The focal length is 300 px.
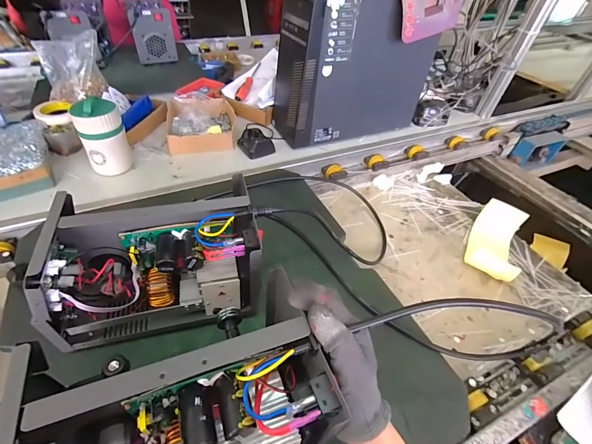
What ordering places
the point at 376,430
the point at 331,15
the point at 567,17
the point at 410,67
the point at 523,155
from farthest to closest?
1. the point at 523,155
2. the point at 567,17
3. the point at 410,67
4. the point at 331,15
5. the point at 376,430

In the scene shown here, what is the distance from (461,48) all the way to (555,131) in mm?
498

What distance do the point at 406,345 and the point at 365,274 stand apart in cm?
13.2

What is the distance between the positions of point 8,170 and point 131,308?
0.46m

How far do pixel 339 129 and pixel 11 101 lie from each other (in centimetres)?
128.3

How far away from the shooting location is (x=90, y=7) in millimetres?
1184

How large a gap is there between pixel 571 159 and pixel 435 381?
145.0 centimetres

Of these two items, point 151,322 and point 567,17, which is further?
point 567,17

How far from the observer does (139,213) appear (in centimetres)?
36.9

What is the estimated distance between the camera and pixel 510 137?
44.68 inches

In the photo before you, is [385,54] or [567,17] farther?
[567,17]

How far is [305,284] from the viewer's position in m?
0.33

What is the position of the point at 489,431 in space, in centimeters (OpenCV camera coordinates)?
(24.6, 26.8, 41.9)

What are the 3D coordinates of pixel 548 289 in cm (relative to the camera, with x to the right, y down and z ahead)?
(54.1, 14.3, 69.8)

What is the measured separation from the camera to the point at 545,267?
0.76 meters

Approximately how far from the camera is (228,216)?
0.40 metres

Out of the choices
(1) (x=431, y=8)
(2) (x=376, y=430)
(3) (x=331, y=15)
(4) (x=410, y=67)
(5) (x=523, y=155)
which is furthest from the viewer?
(5) (x=523, y=155)

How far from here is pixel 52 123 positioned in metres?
0.74

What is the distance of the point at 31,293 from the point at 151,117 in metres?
0.69

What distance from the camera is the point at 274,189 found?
0.70 meters

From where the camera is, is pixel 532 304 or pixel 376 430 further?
pixel 532 304

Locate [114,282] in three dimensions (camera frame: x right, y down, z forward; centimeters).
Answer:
(-24.9, 8.2, 39.9)
